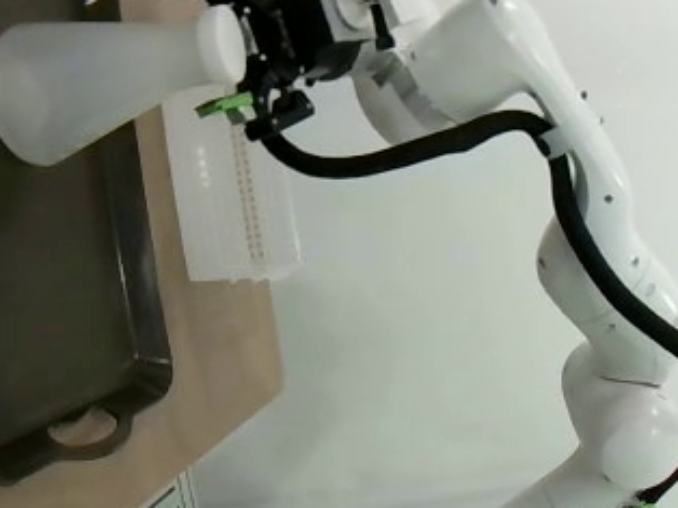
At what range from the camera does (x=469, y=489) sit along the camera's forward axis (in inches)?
73.36

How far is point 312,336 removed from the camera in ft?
5.98

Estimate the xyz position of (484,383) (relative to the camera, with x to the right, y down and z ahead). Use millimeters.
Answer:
(342, 304, 1806)

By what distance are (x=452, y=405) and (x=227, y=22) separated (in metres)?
1.47

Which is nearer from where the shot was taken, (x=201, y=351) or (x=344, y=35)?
(x=344, y=35)

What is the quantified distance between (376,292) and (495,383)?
35.4 centimetres

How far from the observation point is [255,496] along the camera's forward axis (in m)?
1.89

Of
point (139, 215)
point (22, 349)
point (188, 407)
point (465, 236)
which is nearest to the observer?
point (22, 349)

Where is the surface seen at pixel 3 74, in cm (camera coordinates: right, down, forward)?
(-22.8, -12.3, 49.1)

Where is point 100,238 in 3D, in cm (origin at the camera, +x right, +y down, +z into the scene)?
(-19.9, -1.4, 63.6)

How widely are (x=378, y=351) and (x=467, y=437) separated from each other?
306 millimetres

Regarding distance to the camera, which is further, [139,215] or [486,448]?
[486,448]

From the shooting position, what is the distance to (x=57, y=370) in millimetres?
535

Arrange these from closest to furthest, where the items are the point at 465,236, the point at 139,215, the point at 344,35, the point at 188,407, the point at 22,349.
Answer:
the point at 22,349, the point at 344,35, the point at 139,215, the point at 188,407, the point at 465,236

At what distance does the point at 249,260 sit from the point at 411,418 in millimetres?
1094

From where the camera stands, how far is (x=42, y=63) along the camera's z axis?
1.612 feet

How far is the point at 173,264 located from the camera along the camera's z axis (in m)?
0.78

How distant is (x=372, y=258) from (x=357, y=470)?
53.4 cm

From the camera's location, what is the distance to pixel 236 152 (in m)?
0.83

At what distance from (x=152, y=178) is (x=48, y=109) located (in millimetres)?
258

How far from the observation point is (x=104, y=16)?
66.1 centimetres

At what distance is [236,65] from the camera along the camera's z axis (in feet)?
1.65
